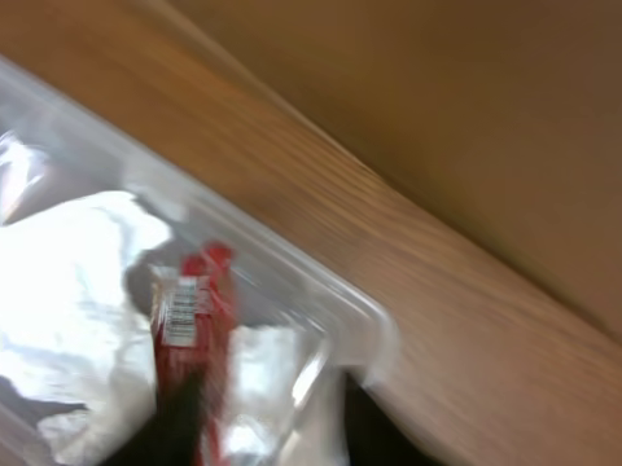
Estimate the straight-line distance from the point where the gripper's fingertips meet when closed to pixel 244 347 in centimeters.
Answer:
19.5

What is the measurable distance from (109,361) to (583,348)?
1.163ft

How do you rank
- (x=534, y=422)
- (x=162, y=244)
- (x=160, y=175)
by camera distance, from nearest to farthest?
(x=160, y=175)
(x=162, y=244)
(x=534, y=422)

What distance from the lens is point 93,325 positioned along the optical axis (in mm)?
257

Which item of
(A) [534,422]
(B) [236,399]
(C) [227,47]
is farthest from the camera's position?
(C) [227,47]

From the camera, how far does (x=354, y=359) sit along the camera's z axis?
313 mm

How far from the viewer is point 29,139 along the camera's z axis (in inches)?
11.94

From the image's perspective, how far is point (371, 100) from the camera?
0.287 metres

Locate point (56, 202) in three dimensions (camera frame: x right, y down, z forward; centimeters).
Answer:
(-19.1, -2.3, 29.9)

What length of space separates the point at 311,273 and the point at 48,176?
212 millimetres

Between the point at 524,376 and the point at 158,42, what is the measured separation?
1.328 ft

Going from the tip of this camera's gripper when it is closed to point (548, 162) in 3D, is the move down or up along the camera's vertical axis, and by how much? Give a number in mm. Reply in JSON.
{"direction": "up", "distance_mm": 72}

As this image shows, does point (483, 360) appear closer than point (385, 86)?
No

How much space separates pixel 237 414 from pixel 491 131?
0.226 m

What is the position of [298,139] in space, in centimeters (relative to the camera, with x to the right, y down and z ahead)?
(-1.1, -7.9, 35.4)

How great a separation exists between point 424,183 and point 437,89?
0.294 ft

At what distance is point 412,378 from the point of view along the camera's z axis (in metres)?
0.319

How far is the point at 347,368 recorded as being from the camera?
1.021ft

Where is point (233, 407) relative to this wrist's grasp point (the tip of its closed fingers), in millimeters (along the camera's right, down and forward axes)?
(-40, 77, 169)

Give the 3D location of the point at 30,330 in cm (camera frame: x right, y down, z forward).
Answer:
(-17.4, 6.1, 24.4)

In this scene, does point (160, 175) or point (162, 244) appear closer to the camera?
point (160, 175)

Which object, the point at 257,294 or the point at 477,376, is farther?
the point at 477,376

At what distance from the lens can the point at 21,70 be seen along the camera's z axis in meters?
0.328

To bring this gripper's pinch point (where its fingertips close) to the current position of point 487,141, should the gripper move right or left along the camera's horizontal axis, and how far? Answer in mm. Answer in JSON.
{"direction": "right", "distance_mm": 111}

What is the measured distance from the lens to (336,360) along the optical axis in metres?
0.311

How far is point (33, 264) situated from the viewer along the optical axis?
0.252m

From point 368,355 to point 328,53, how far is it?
21.5cm
